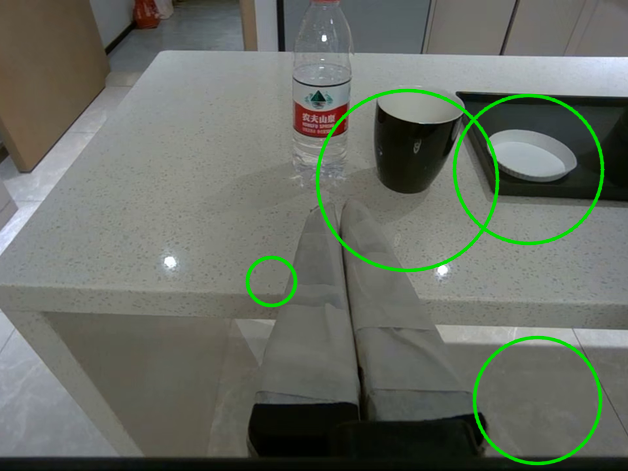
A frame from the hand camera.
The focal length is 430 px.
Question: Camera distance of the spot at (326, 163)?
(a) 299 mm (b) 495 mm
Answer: (b) 495 mm

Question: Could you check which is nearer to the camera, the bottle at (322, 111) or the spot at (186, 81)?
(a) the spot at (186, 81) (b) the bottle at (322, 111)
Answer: (b) the bottle at (322, 111)

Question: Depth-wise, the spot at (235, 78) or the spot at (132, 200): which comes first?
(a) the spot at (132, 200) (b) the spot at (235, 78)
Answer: (a) the spot at (132, 200)

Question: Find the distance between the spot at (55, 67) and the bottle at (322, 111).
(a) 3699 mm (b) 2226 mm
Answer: (b) 2226 mm

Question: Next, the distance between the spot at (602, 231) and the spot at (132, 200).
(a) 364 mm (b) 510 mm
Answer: (b) 510 mm

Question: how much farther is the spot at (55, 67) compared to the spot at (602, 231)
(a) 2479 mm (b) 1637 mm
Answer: (b) 1637 mm

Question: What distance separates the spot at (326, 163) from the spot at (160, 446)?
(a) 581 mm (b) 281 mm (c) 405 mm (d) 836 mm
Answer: (a) 581 mm

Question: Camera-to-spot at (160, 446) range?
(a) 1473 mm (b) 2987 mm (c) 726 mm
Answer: (c) 726 mm

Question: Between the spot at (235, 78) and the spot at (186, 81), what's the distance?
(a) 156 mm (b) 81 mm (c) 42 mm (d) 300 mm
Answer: (b) 81 mm

